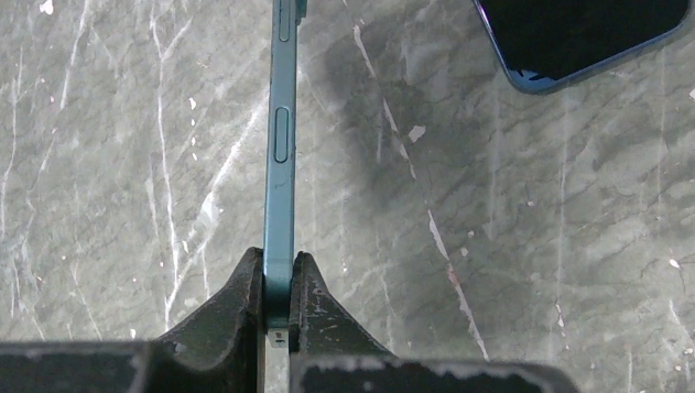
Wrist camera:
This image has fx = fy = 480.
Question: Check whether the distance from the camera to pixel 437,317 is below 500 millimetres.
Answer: yep

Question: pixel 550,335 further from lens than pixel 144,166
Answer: nope

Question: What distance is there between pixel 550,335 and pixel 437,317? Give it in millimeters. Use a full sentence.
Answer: Between pixel 550,335 and pixel 437,317, the distance is 48 millimetres.

